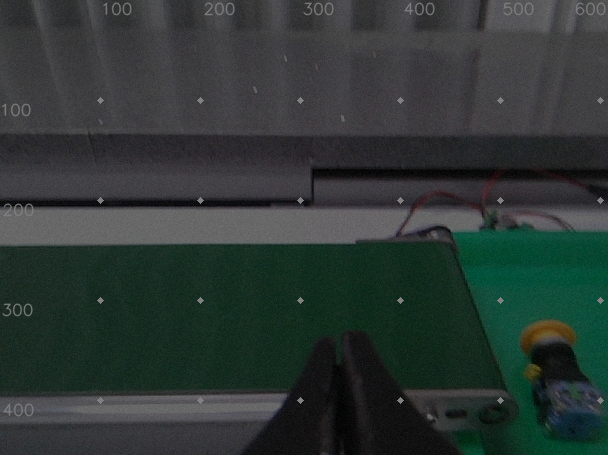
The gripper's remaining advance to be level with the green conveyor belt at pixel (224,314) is 195 millimetres.
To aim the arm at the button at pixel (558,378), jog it 138 millimetres right and 133 millimetres down.
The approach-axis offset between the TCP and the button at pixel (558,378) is 185 millimetres.
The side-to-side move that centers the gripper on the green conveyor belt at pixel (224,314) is 75 millimetres left.
